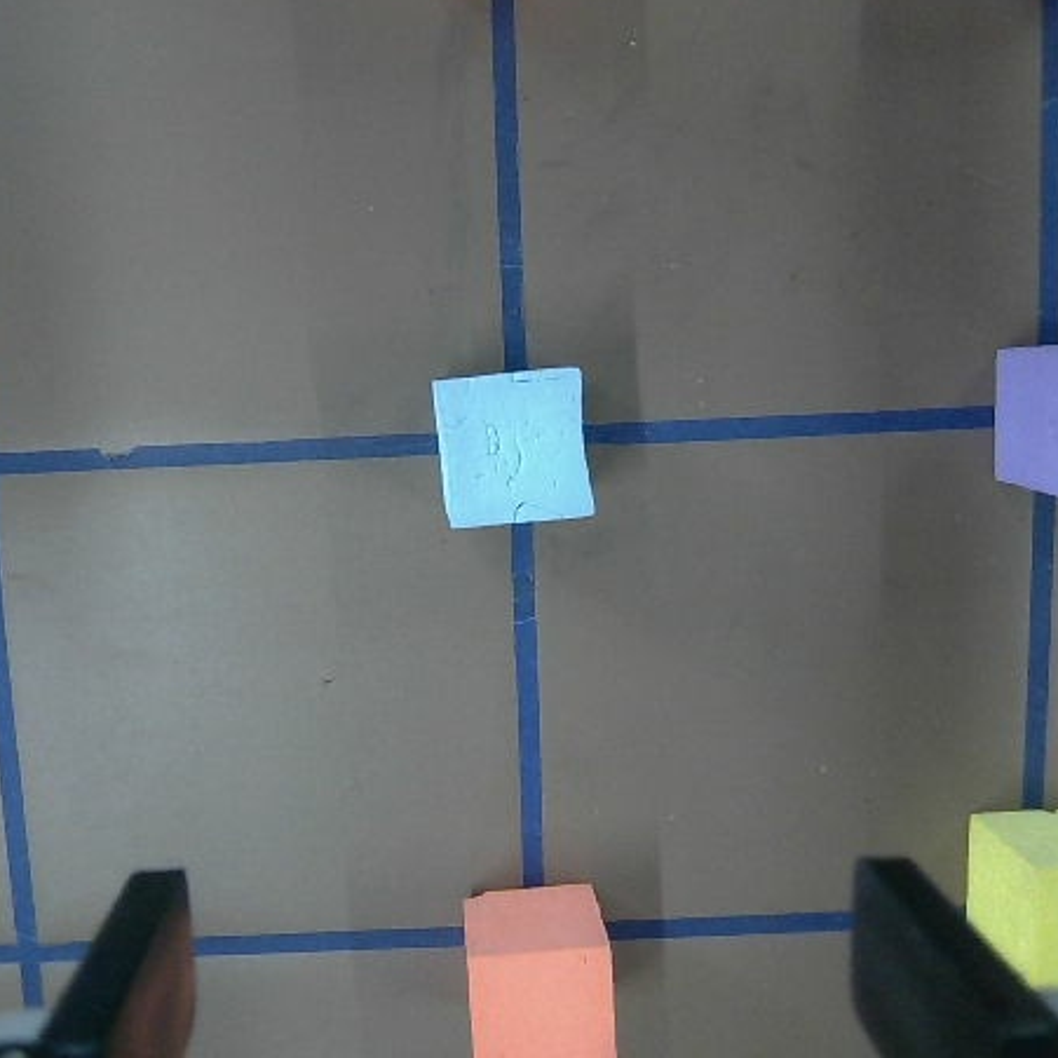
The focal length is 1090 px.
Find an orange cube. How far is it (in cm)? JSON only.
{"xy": [536, 941], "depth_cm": 47.9}
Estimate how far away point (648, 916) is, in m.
0.525
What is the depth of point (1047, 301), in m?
0.483
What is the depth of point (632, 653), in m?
0.507
